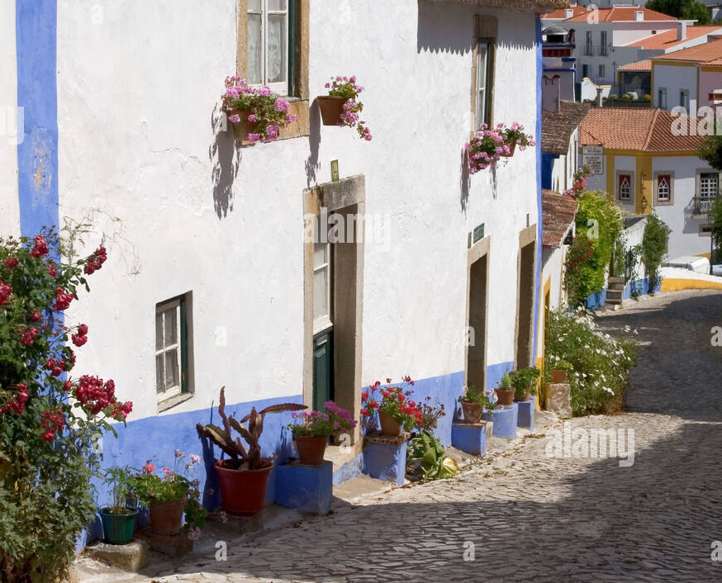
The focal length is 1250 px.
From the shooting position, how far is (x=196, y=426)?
339 inches

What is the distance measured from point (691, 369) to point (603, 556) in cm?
1599

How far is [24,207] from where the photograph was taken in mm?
6644

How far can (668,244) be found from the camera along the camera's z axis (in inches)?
2277

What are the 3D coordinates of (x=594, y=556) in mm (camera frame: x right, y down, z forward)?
(1598, 1812, 8625)

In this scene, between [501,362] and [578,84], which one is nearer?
[501,362]

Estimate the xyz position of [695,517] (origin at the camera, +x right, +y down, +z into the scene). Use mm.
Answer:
(2745, 1851, 10327)

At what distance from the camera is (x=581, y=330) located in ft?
68.7

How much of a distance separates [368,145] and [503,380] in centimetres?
593

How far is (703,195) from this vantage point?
189ft

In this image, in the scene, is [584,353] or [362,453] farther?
[584,353]

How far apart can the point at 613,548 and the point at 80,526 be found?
4.00 metres

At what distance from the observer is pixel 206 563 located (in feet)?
26.0

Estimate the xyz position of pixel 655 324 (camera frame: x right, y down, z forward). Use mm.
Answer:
(7521, 832, 32081)

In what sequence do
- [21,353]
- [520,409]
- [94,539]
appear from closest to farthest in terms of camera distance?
[21,353] < [94,539] < [520,409]

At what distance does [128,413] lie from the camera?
724cm

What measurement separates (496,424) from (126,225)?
29.6 ft

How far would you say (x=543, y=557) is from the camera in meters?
8.56

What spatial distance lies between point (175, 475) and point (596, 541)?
3159 mm

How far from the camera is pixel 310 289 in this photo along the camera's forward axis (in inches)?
400

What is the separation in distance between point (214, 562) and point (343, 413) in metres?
2.72

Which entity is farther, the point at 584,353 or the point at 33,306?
the point at 584,353

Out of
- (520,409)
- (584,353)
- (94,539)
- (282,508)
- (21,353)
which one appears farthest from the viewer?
(584,353)
